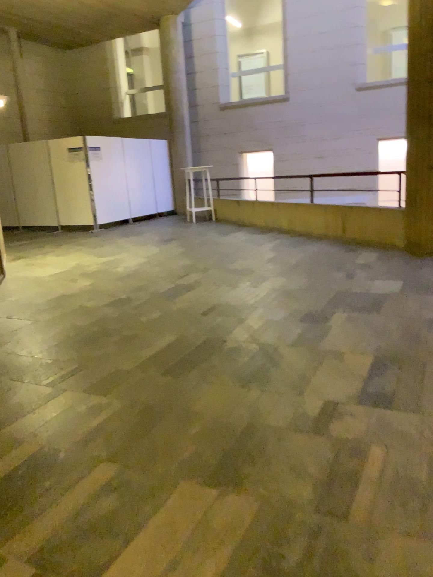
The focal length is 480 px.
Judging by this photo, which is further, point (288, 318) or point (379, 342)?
point (288, 318)

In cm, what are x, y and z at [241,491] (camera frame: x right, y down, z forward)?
(9, 71, 162)

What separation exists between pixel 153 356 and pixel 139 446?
0.99 m

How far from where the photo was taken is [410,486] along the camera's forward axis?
5.22 feet

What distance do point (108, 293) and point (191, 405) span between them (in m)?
2.46

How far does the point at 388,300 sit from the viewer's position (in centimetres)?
370

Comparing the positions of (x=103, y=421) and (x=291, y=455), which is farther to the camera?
(x=103, y=421)

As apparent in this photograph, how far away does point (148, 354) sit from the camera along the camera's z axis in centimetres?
294

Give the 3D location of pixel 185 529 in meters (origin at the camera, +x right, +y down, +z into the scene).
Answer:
(-0.09, 0.76, 1.46)

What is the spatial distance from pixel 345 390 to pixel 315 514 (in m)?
0.88

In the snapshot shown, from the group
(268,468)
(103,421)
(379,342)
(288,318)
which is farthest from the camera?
(288,318)

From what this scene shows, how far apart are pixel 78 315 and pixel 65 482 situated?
2242 millimetres

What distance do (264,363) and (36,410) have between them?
1207mm

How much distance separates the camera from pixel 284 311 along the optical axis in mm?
3574

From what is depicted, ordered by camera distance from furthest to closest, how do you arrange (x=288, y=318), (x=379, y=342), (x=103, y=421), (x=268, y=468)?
(x=288, y=318)
(x=379, y=342)
(x=103, y=421)
(x=268, y=468)

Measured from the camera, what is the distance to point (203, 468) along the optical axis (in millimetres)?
1760

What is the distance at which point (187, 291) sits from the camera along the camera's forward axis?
4336mm

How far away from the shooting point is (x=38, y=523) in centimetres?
154

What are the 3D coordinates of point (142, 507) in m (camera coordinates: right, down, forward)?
(-0.24, 0.74, 1.57)

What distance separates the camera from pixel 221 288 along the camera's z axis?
4.33 m

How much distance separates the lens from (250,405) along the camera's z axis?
86.8 inches

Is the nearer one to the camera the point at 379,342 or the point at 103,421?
the point at 103,421

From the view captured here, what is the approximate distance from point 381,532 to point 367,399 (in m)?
0.84
